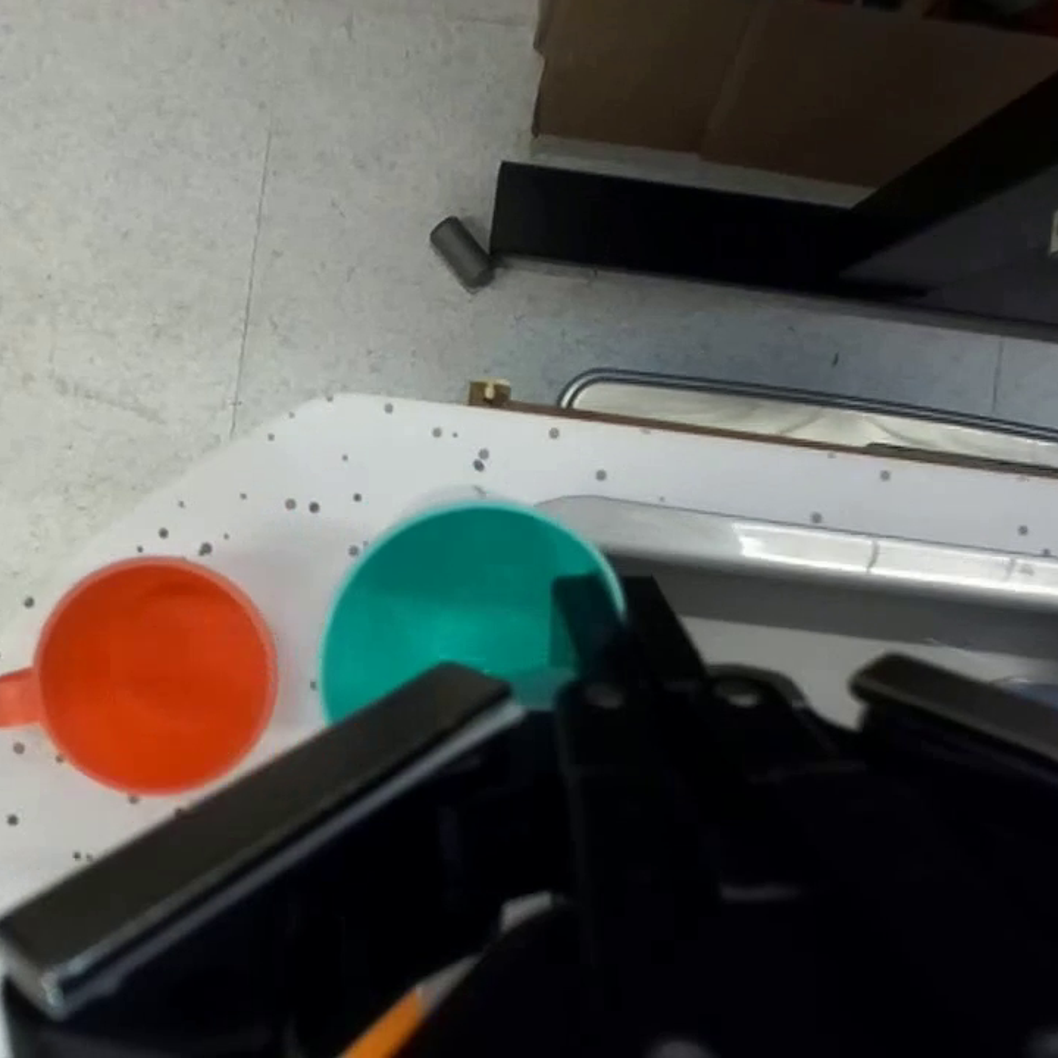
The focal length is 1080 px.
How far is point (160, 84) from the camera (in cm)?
82.9
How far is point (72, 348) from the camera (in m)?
0.831
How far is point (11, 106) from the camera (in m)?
0.826
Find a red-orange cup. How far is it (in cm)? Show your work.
Position in the image: (149, 685)
Opposite edges: (47, 619), (260, 732)
Size in pixels = √((260 - 47)² + (732 - 619)²) = 241 px
Actual size ≈ 5.8 cm
Distance from the camera = focal length × actual size / size in pixels = 1080 × 5.8 / 241 = 26.0 cm
